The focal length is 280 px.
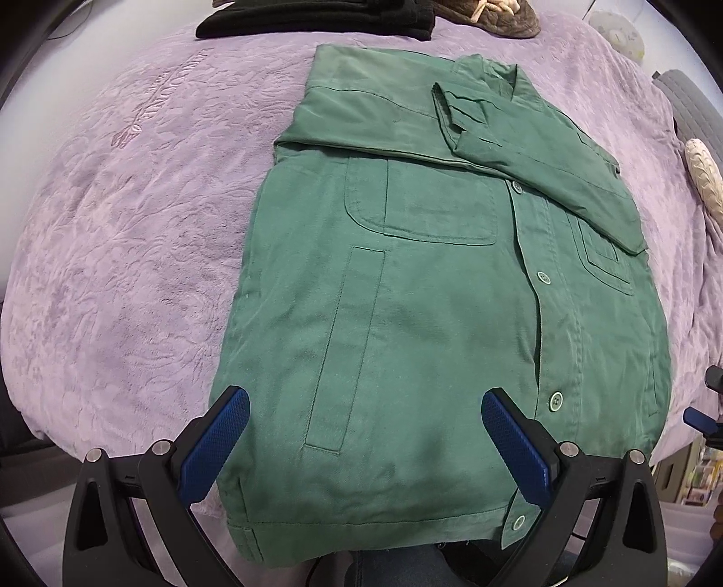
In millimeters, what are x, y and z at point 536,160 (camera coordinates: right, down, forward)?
(211, -178, 256)

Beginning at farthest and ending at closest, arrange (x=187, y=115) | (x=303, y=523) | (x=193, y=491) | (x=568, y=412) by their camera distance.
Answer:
(x=187, y=115) → (x=568, y=412) → (x=303, y=523) → (x=193, y=491)

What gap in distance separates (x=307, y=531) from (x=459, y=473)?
108mm

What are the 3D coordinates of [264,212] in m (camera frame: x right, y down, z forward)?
(-0.076, -0.073, 0.195)

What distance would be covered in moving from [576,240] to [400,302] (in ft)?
0.777

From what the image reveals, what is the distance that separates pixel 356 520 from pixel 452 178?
0.941 ft

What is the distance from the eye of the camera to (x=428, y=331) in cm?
17.9

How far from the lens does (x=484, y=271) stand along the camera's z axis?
0.199 m

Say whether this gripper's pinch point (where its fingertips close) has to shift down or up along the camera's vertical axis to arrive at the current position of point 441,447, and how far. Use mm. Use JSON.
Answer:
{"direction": "down", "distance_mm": 54}

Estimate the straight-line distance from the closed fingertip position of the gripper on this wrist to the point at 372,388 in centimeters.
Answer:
3.8

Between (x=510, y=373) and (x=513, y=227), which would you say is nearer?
(x=510, y=373)

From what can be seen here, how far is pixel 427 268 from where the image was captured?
0.640 feet

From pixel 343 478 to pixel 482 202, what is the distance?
249mm

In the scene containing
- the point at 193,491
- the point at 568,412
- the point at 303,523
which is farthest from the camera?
the point at 568,412

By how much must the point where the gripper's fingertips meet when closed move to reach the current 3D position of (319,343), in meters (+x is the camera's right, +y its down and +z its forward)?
(-0.027, -0.012, 0.039)

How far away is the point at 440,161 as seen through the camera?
23.1 centimetres

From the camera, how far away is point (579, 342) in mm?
187

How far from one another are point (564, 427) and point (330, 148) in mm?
313

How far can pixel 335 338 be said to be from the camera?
0.173m

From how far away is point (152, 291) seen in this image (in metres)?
0.177

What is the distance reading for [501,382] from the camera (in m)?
0.171

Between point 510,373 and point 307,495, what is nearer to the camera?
point 307,495

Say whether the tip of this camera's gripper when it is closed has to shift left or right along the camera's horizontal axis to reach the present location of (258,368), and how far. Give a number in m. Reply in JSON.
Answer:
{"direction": "left", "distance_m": 0.062}

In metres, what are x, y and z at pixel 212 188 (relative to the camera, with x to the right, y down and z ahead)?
(-0.134, -0.105, 0.205)

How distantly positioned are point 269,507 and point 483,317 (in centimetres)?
19.4

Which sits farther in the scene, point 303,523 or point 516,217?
point 516,217

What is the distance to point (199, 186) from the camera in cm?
20.5
